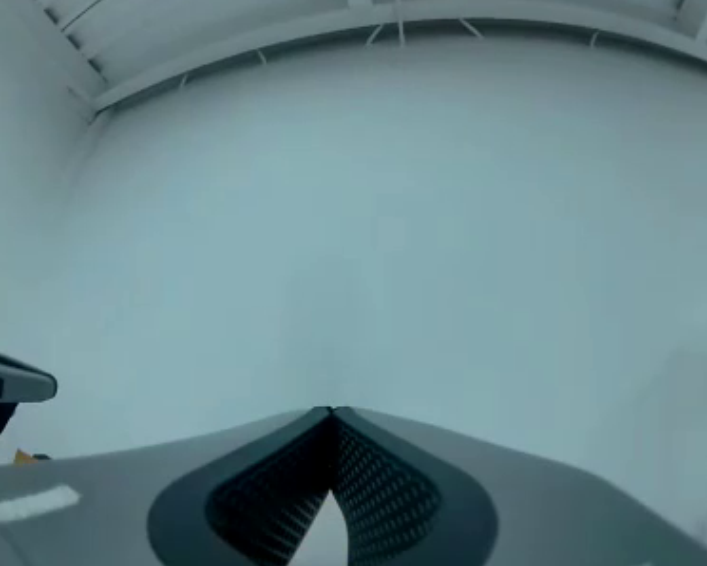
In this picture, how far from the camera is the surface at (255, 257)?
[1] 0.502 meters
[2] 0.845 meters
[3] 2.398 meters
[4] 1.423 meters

[2]

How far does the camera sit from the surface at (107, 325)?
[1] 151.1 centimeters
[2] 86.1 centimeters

[2]

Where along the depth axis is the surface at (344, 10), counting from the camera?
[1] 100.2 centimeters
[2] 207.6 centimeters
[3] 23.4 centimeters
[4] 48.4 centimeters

[1]

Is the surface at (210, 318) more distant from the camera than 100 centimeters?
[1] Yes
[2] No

[2]

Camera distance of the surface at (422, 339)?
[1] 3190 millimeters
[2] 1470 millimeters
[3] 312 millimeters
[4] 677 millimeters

[4]

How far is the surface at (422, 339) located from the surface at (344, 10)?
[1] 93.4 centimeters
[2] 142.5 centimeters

[2]

